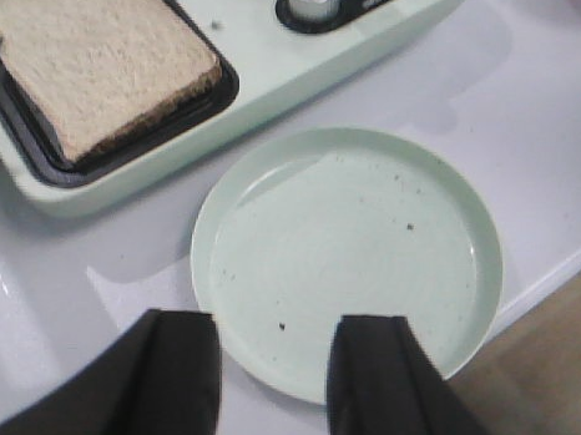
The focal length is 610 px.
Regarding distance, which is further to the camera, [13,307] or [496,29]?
[496,29]

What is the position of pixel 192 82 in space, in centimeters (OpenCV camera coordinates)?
(-5.9, -8.1, 36.8)

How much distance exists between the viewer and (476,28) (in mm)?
480

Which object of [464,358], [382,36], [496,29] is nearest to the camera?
[464,358]

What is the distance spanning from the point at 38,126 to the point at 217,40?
0.125m

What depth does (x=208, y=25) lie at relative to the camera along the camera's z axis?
1.332ft

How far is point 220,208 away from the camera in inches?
15.59

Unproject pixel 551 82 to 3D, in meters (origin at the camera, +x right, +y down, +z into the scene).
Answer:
(0.189, -0.098, 0.453)

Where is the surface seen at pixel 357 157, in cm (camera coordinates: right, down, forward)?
(4.5, -4.1, 42.0)

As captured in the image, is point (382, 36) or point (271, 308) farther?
point (382, 36)

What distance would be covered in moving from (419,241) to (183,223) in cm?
15.3

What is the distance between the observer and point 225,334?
0.359 m

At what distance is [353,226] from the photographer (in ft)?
1.302

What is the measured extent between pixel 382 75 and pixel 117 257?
0.231m

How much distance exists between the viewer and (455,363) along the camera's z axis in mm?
346

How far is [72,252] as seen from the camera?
0.394 m

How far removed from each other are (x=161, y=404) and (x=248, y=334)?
0.909 ft

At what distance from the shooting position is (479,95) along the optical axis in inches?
17.68

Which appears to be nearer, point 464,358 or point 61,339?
point 464,358

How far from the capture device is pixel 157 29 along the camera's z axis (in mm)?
385

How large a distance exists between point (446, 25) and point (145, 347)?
441 millimetres

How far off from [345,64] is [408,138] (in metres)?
0.065

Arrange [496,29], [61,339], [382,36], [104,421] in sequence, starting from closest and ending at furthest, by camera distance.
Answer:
[104,421] < [61,339] < [382,36] < [496,29]
